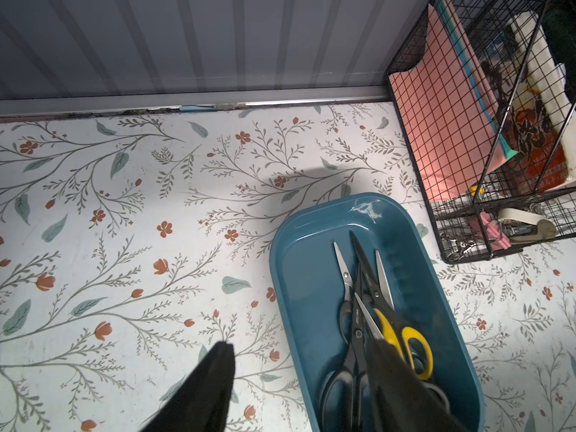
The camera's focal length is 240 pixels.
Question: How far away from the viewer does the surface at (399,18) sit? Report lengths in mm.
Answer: 311 mm or so.

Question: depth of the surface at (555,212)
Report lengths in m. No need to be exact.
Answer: About 0.37 m from the camera.

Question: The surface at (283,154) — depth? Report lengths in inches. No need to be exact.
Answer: 13 in from the camera.

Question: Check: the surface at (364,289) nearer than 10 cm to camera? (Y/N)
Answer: N

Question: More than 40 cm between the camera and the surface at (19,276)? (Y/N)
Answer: N

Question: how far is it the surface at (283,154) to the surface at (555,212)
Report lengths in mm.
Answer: Estimated: 438 mm.

